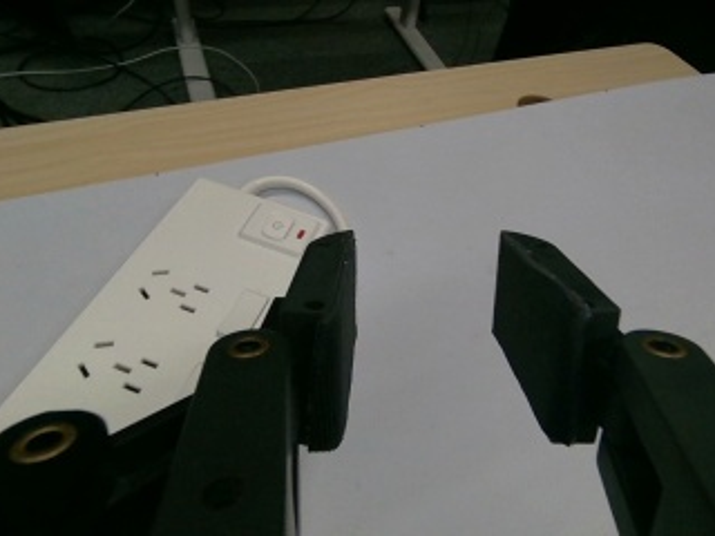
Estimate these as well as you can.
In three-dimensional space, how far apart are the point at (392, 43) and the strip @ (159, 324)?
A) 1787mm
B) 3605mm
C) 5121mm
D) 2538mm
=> A)
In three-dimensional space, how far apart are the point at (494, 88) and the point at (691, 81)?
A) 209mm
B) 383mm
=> A)
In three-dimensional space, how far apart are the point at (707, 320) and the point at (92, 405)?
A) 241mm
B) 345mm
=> B)
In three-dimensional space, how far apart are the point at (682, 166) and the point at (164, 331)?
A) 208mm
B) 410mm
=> B)
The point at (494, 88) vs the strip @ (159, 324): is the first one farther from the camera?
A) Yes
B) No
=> A)
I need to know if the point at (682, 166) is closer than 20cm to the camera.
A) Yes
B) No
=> B)
